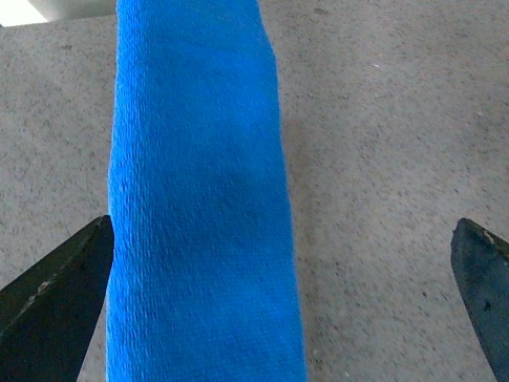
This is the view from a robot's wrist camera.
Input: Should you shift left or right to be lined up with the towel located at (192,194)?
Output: left
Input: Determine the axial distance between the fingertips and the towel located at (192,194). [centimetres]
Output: 8.4
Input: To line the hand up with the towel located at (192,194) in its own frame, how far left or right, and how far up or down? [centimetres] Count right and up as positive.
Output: -3.1, -5.0
